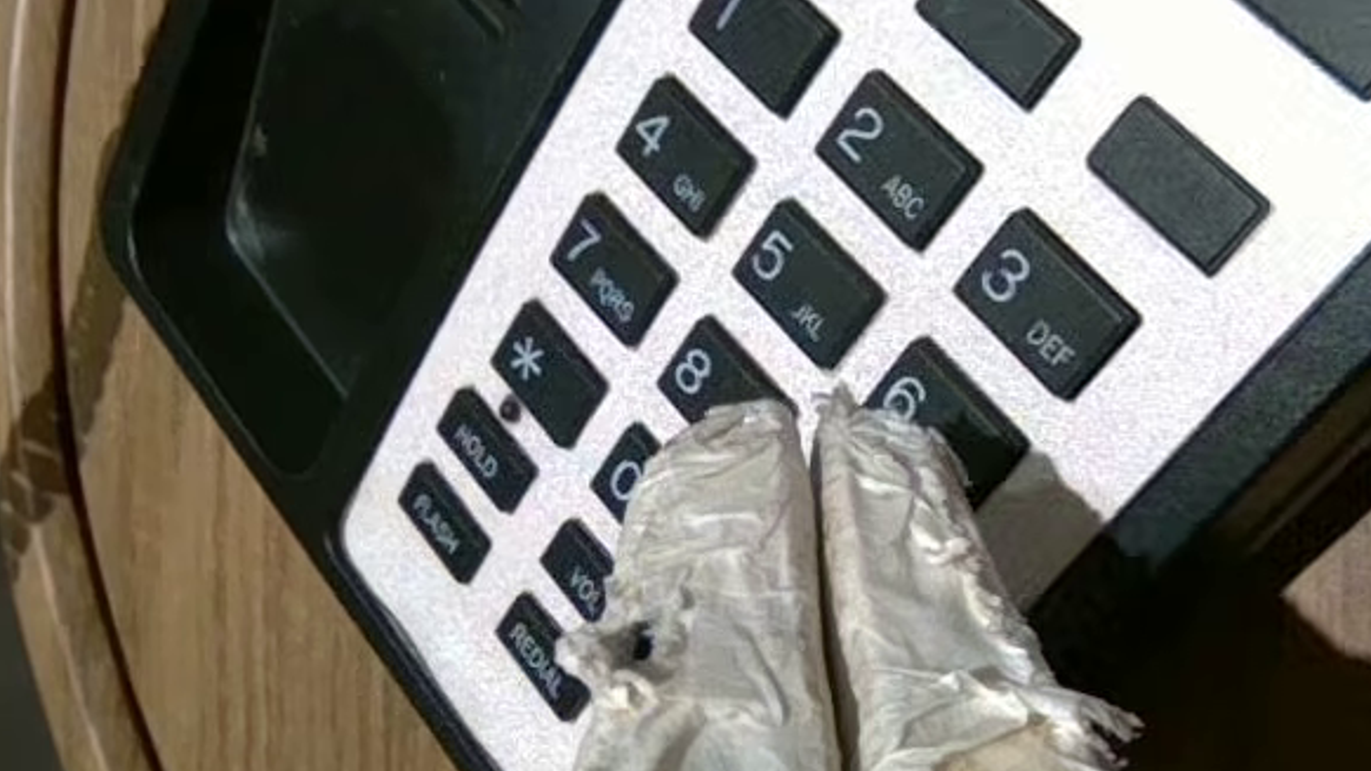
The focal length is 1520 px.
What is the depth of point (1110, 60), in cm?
12.6
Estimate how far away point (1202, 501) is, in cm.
12.6
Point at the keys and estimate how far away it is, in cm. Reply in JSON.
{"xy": [809, 281], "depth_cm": 14.6}
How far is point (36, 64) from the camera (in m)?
0.29
